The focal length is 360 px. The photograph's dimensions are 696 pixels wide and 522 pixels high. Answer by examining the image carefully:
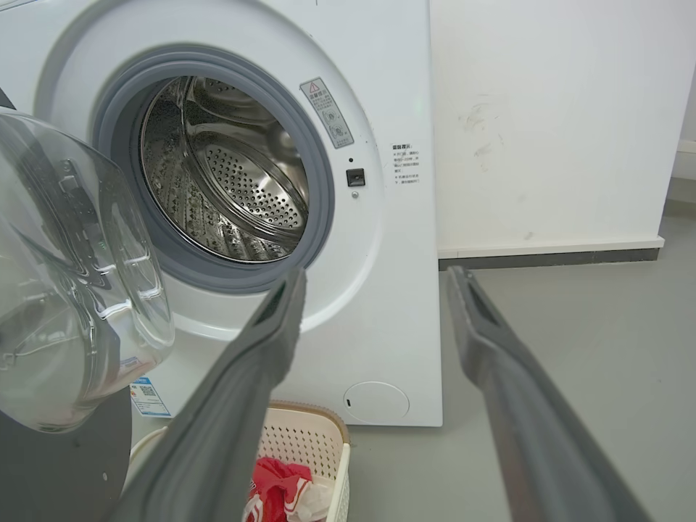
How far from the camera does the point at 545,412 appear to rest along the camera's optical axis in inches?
2.59

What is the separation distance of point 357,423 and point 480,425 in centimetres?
23.1

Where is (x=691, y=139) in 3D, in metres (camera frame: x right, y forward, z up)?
(1.274, 1.205, 0.452)

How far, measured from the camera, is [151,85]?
45.8 centimetres

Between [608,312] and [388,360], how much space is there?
2.176 feet

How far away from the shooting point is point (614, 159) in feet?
2.998

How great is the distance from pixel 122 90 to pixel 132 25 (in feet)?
0.261

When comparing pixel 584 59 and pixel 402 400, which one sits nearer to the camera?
pixel 402 400

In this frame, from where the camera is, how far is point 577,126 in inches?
35.15

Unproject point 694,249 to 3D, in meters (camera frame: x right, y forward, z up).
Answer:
(1.092, 1.033, 0.037)

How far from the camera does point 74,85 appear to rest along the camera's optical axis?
0.467 metres

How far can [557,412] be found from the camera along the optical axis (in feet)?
0.215

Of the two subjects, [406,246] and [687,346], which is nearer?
[406,246]

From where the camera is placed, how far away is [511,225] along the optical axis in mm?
1044

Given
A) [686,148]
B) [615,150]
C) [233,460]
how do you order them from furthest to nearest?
[686,148] > [615,150] > [233,460]

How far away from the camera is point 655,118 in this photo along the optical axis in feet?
2.795

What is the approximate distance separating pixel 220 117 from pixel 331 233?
0.518m
